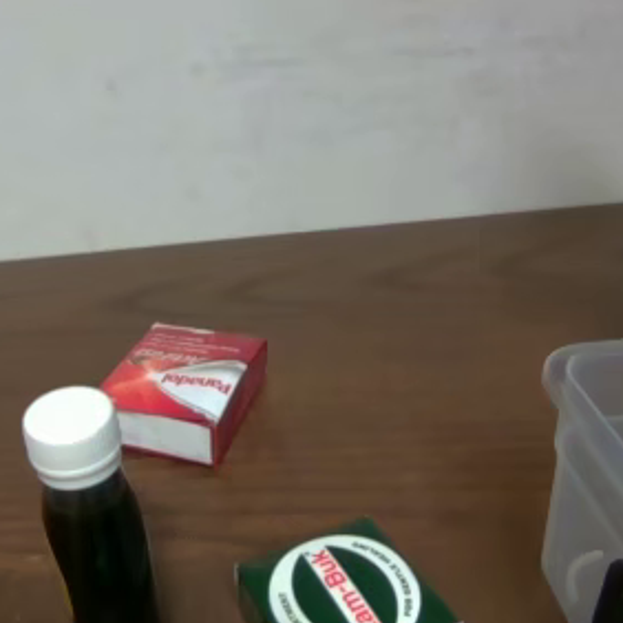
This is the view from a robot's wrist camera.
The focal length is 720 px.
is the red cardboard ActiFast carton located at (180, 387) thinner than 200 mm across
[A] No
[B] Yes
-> [B]
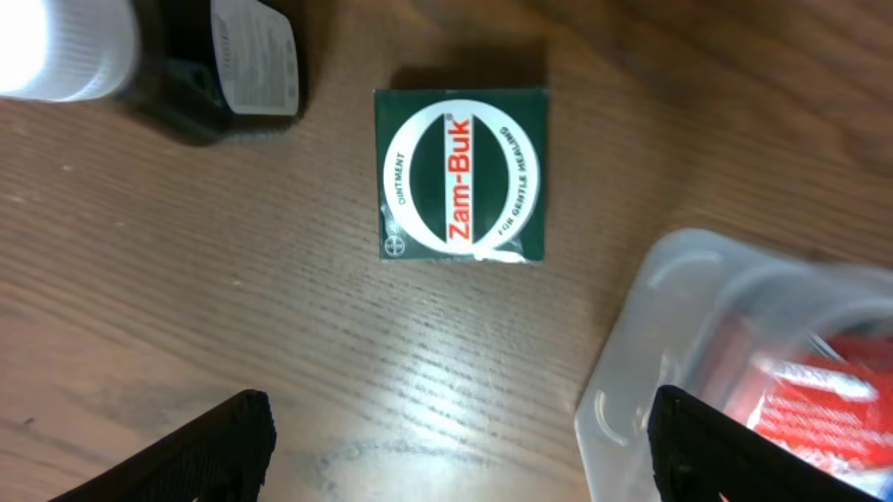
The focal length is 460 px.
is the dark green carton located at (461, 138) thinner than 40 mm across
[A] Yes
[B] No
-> [B]
